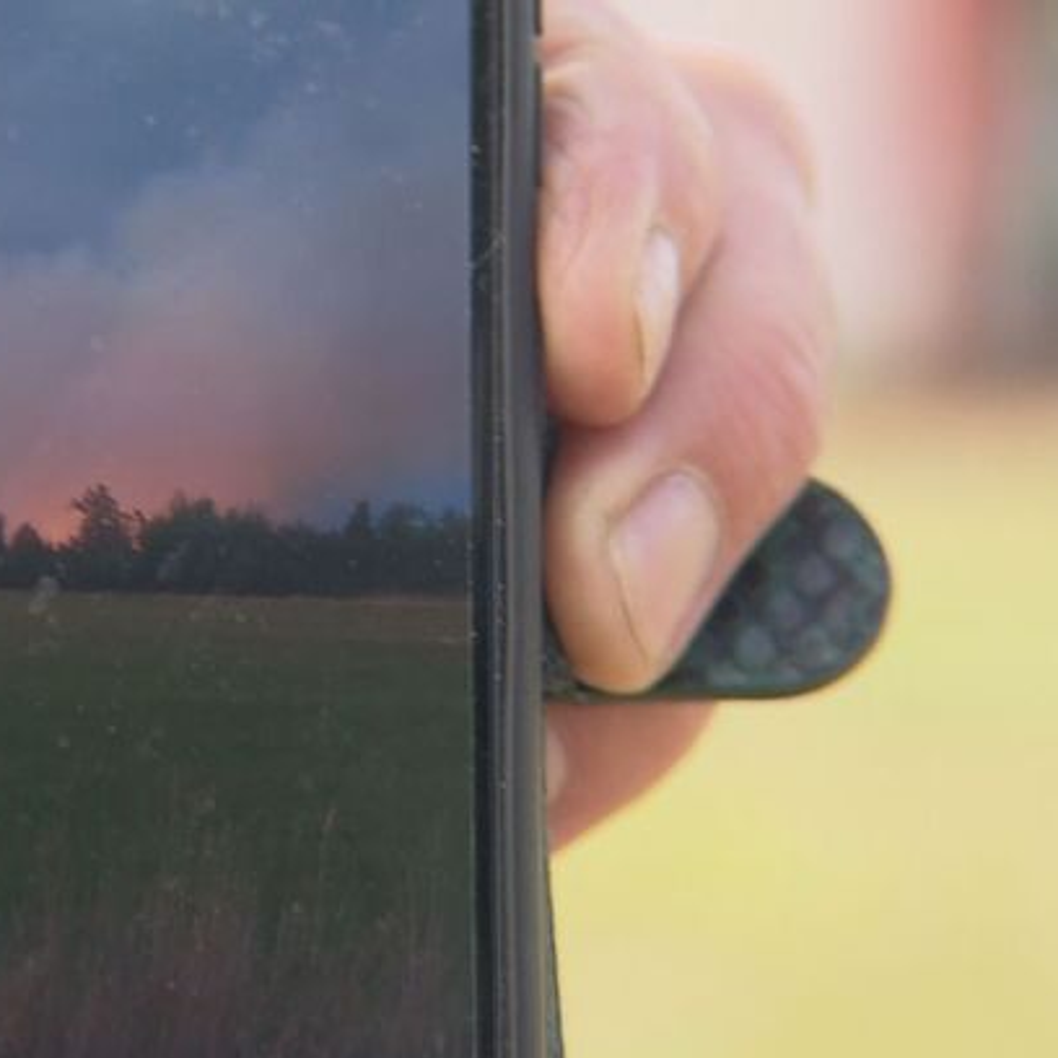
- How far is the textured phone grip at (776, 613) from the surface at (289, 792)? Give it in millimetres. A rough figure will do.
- It comes to 52mm.
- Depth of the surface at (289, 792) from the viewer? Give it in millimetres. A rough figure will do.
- Somewhere near 291mm.
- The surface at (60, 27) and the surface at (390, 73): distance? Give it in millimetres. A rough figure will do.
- approx 21mm
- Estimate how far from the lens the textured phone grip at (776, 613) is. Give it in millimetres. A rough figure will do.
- I'd estimate 327mm.
